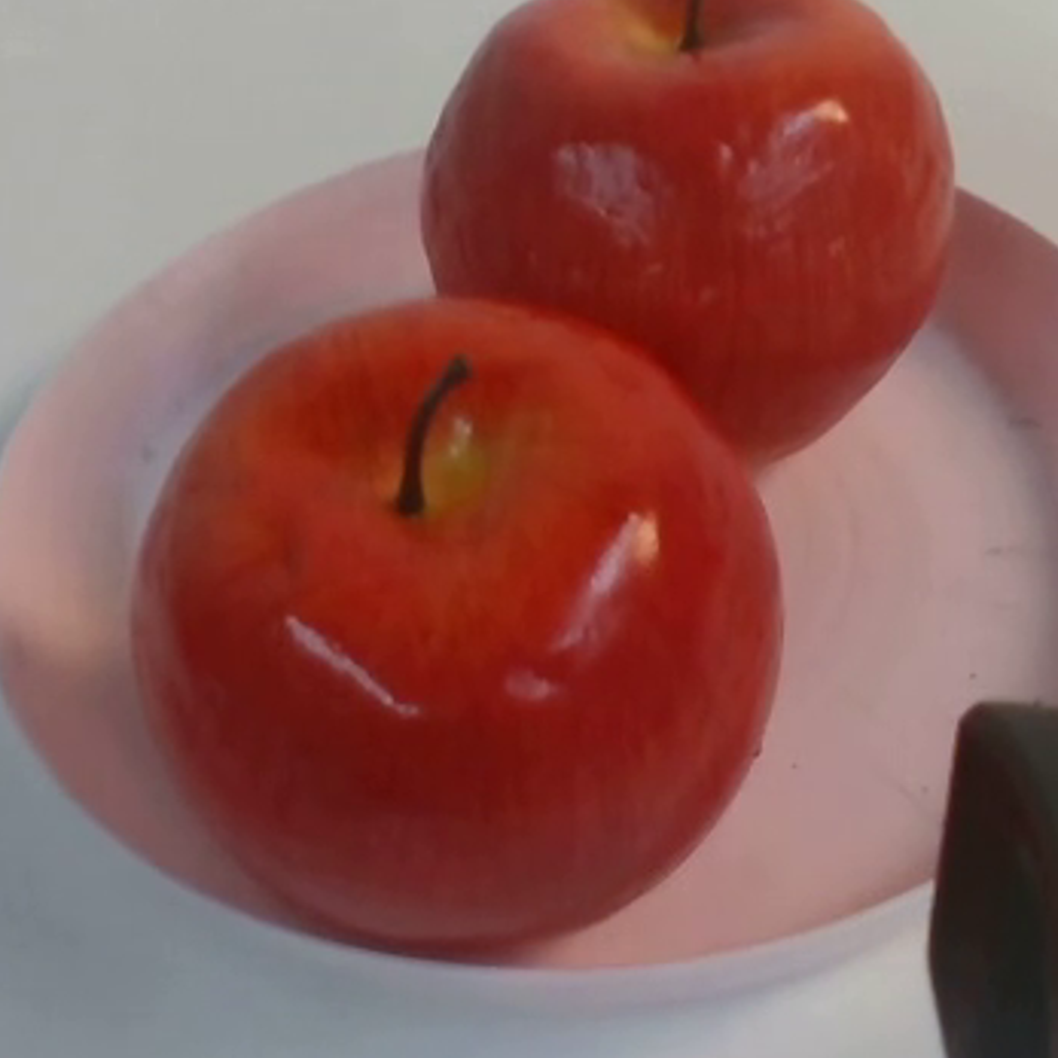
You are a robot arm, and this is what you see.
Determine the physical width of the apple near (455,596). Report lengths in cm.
Roughly 8.0 cm.
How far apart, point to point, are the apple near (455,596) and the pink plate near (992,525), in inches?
Around 4.7 in.
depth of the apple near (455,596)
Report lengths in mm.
Maybe 208 mm.
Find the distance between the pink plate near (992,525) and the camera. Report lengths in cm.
About 29.1 cm.
